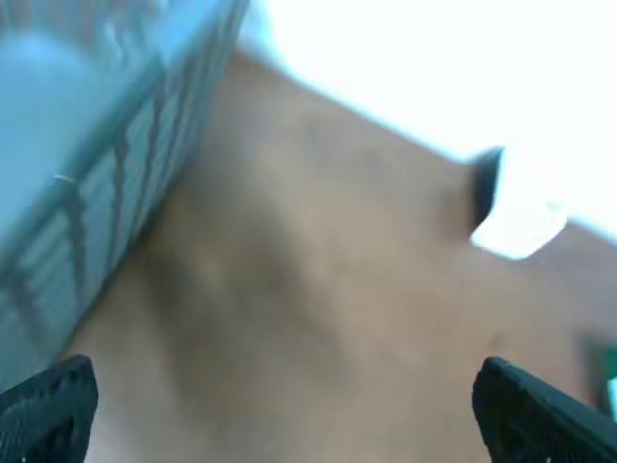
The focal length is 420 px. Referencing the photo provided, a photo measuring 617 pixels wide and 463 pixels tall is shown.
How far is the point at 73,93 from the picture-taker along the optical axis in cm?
40.9

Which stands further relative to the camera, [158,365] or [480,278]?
[480,278]

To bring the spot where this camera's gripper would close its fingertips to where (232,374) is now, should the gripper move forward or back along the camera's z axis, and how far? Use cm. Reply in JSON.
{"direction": "forward", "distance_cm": 25.2}

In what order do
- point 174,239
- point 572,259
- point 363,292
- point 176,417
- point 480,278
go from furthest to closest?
point 572,259 > point 480,278 > point 363,292 > point 174,239 > point 176,417

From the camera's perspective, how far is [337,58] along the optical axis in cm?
57.0

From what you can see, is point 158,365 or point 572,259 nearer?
point 158,365

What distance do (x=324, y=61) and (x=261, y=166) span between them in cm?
21.2

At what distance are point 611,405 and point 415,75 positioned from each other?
17.41 inches

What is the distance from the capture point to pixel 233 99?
49.8cm

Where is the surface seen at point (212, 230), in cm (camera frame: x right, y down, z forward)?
(-9.4, -0.1, 40.4)

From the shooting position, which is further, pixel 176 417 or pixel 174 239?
pixel 174 239

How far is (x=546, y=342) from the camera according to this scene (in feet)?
1.58

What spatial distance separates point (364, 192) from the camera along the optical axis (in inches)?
19.53

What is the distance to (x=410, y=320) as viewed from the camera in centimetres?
43.3

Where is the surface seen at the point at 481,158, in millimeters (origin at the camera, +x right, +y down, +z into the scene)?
(242, -102, 601)

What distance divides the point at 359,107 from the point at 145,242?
1.110 feet

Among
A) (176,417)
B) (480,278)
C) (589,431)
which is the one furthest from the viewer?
(480,278)

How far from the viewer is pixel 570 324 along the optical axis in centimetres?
50.8

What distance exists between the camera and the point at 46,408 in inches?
3.07

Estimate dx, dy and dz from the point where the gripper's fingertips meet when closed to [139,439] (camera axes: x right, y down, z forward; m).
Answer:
(-0.120, 0.121, 0.208)

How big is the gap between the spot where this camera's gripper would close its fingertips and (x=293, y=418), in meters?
0.28

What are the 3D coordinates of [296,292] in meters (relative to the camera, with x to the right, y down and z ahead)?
(-0.012, 0.059, 0.404)

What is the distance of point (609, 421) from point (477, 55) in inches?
21.01

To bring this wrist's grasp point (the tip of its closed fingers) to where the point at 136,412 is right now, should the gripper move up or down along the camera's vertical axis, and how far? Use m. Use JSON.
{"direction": "down", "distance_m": 0.104}

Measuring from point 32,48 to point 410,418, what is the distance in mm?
528

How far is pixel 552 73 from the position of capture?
20.09 inches

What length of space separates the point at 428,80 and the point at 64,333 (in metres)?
0.51
